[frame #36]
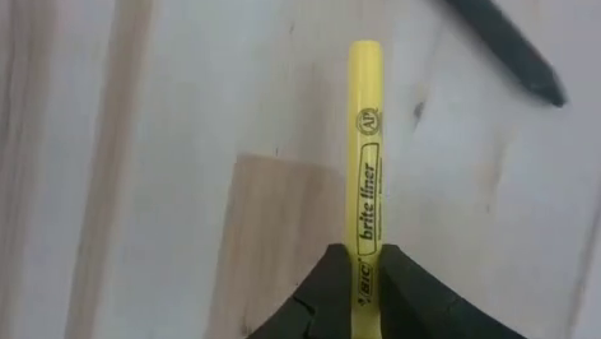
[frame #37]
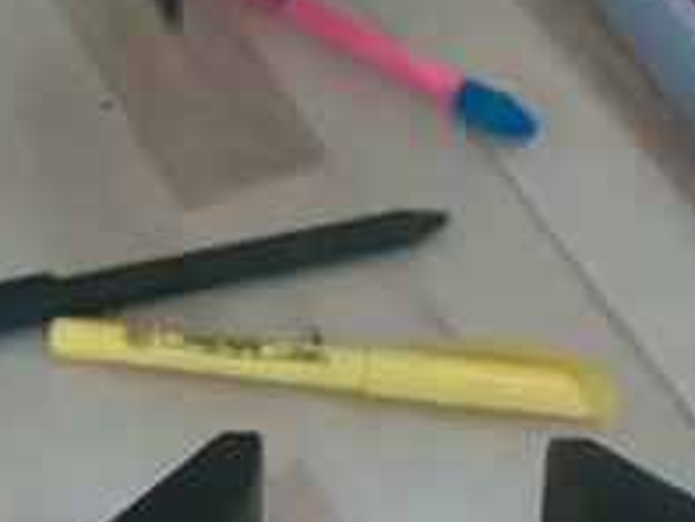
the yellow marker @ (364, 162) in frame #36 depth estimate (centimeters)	10.0
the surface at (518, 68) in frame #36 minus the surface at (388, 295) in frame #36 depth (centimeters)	5.4
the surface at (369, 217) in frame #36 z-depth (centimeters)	10.0
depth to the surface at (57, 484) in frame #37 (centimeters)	25.5
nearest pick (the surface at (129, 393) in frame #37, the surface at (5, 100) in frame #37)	surface at (129, 393) in frame #37
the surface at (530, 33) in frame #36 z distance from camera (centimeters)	13.9
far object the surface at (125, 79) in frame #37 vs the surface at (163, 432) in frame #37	surface at (125, 79) in frame #37
